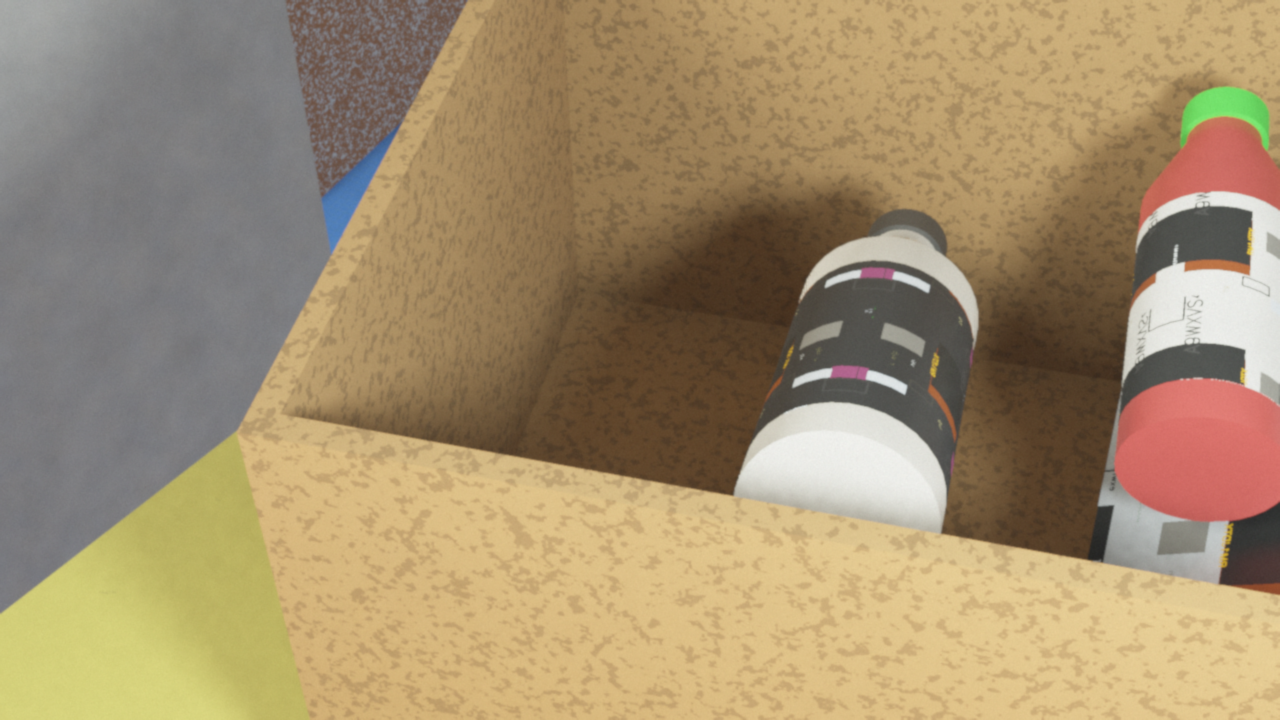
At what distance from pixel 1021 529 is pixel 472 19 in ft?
1.008

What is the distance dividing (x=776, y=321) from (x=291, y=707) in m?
0.280

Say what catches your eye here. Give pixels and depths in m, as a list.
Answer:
- bottle (870, 382): 0.557 m

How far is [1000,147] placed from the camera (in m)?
0.742

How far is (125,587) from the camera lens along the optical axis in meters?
0.749

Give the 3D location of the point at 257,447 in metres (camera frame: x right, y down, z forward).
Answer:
(-0.106, 0.024, 0.513)

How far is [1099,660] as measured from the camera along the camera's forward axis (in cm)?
48.8

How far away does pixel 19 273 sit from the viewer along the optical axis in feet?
3.536

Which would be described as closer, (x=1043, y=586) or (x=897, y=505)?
(x=1043, y=586)

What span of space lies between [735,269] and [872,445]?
299mm

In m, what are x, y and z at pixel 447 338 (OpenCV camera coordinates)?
(-0.069, -0.008, 0.663)

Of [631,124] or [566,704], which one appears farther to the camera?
[631,124]

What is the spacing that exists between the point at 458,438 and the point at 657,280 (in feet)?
0.573

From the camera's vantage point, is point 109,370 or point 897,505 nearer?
point 897,505

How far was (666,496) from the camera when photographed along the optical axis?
0.492 m

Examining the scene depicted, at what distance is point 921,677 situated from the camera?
513 millimetres

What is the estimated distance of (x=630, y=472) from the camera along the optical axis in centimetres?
78.4

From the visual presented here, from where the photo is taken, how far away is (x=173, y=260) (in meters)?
1.203
